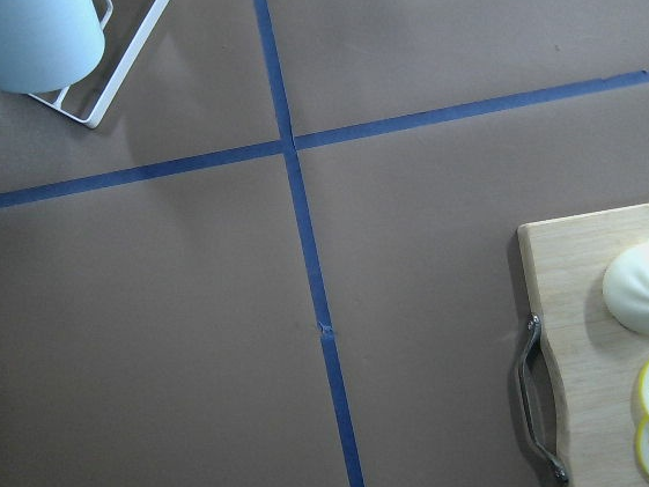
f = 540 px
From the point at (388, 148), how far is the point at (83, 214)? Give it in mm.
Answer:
221 mm.
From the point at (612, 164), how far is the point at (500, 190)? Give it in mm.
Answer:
85 mm.
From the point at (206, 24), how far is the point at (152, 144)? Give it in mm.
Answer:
95 mm.
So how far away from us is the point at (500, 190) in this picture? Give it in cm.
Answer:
38.8 cm.
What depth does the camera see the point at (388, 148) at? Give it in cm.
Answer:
38.9 cm.
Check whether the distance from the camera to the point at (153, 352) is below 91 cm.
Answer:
Yes.
